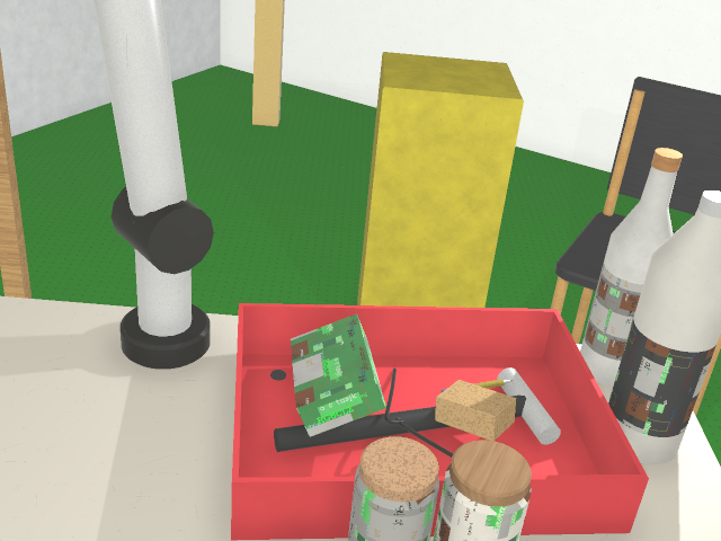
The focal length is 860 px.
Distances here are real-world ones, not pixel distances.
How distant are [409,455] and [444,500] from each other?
0.05 meters

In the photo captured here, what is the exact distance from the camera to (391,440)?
744mm

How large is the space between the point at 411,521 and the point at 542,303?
2.21 m

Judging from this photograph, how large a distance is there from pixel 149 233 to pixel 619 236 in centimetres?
54.0

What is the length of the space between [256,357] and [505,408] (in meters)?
0.32

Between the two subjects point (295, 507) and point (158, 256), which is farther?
point (158, 256)

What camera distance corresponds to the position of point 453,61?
7.663 ft

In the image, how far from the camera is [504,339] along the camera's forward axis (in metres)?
1.09

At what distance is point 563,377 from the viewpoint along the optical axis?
1041 mm

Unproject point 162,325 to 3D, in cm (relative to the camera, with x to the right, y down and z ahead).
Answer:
(-23.6, 6.5, 102.1)

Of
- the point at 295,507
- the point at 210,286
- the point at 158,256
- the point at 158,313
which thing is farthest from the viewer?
the point at 210,286

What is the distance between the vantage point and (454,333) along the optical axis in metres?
1.08

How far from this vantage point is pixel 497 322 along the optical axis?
108.0 centimetres

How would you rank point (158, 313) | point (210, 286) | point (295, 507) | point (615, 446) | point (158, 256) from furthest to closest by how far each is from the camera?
point (210, 286) → point (158, 313) → point (158, 256) → point (615, 446) → point (295, 507)

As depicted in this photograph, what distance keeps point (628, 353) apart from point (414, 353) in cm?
27.4

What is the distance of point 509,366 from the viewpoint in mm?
1092

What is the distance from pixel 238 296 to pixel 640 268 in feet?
6.14

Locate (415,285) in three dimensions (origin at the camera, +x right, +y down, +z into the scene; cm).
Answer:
(15.2, 4.2, 237.3)

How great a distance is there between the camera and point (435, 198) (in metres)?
2.24

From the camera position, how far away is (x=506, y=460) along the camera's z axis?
0.74 meters

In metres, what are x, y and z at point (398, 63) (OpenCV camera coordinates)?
(0.100, -0.549, 2.272)

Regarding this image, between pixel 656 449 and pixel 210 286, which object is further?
pixel 210 286

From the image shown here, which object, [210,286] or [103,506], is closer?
[103,506]
